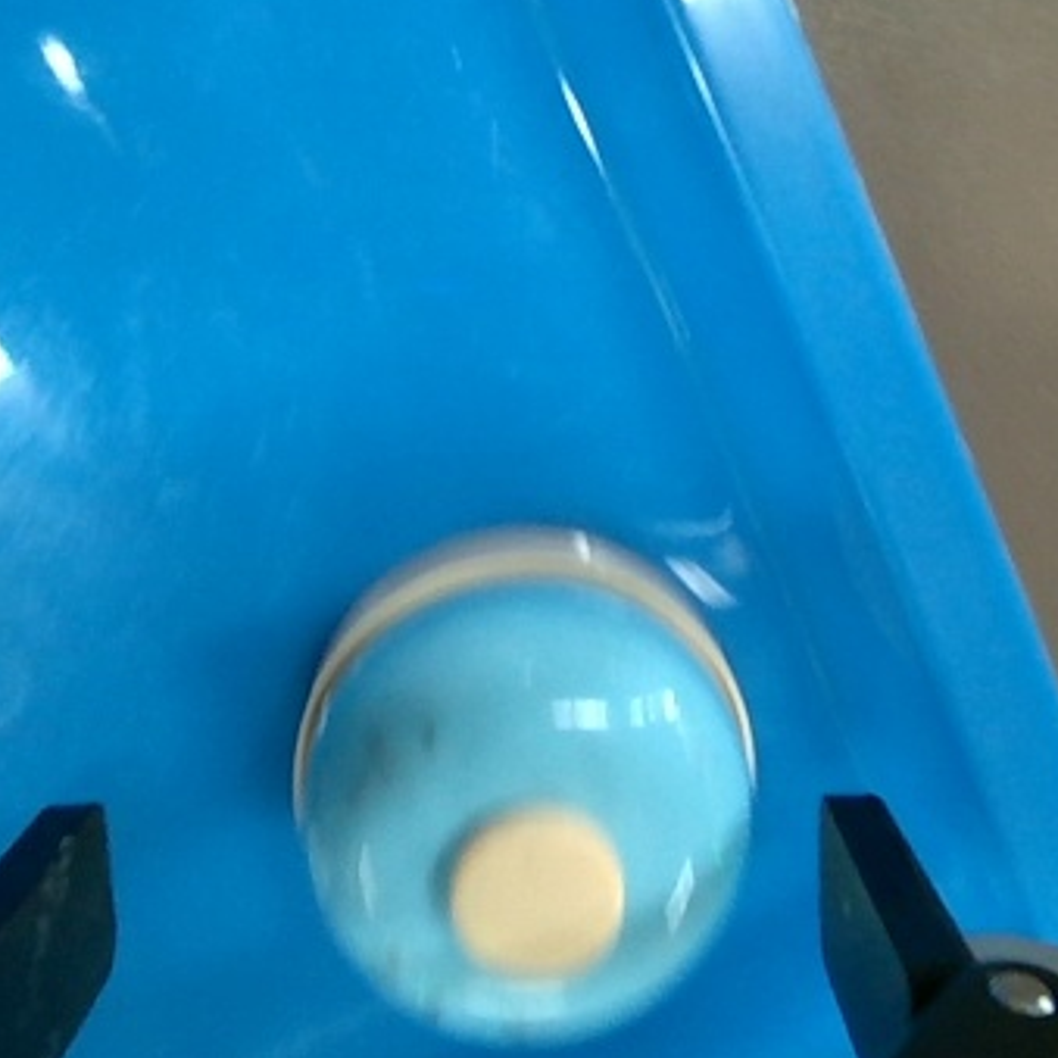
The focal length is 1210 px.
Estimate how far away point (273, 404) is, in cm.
17.2
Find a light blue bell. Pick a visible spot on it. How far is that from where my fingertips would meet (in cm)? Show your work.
Where the fingertips would meet: pixel (464, 822), depth: about 16.4 cm
Light blue bell: pixel (522, 831), depth: about 14.4 cm
Ahead = object depth - fingertip depth = 14.4 - 16.4 = -2.0 cm
Right of the fingertips: about 0.8 cm
Down from the fingertips: about -0.6 cm
Distance = sqrt(ahead^2 + right^2 + down^2) = sqrt((-2.0)^2 + 0.8^2 + (-0.6)^2) = 2.2 cm
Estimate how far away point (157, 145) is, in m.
0.167
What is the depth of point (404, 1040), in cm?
18.4
